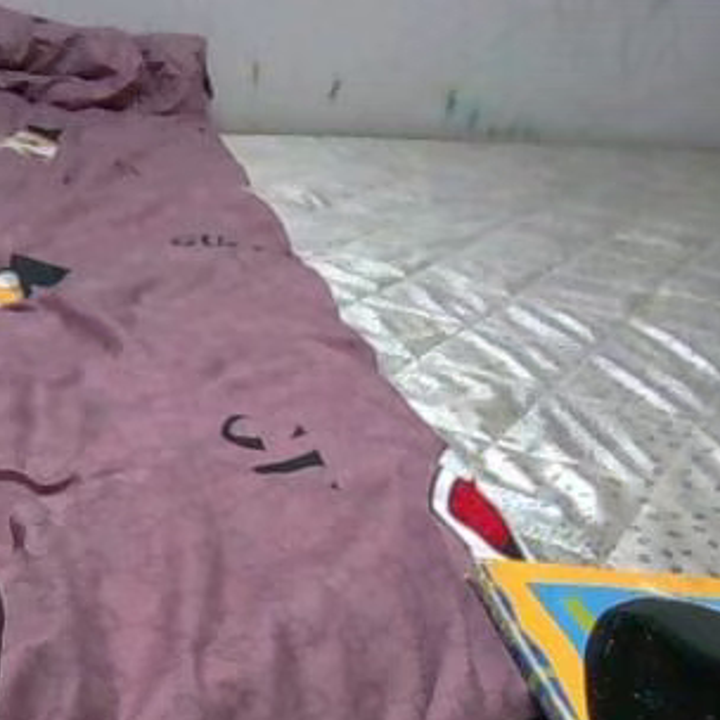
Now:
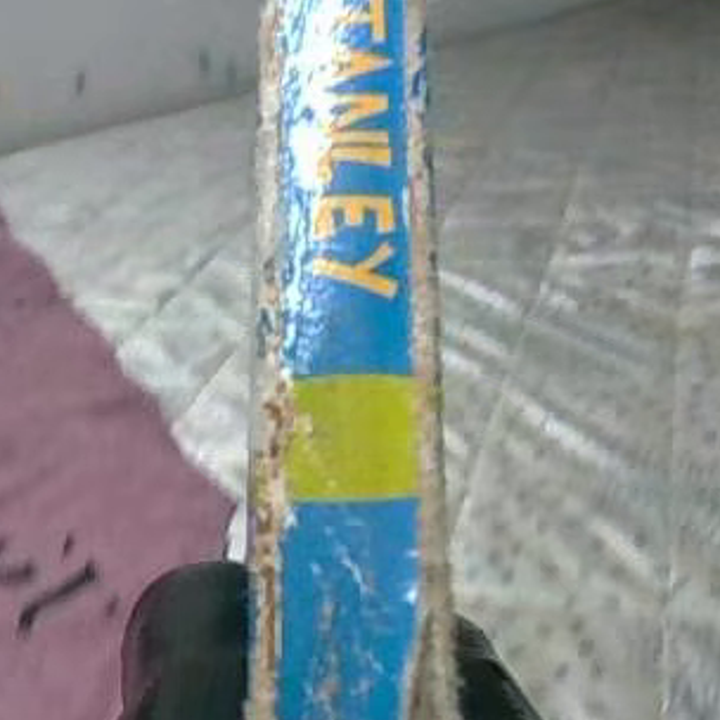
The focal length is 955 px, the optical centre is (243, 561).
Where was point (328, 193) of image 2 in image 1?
moved
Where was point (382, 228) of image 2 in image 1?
moved
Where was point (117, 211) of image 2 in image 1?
[348, 204]
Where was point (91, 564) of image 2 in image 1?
[316, 452]
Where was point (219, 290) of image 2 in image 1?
[436, 289]
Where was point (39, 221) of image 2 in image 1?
[274, 194]
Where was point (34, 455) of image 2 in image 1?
[267, 362]
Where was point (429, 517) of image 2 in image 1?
moved
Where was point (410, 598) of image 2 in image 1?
moved
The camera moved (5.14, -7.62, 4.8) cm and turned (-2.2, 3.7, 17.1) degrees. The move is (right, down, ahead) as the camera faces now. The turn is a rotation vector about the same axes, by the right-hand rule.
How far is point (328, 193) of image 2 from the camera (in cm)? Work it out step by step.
In image 1: it moved, so can't triangulate
Depth ≈ 7.3 cm
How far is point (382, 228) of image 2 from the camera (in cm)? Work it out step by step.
In image 1: it moved, so can't triangulate
Depth ≈ 7.1 cm
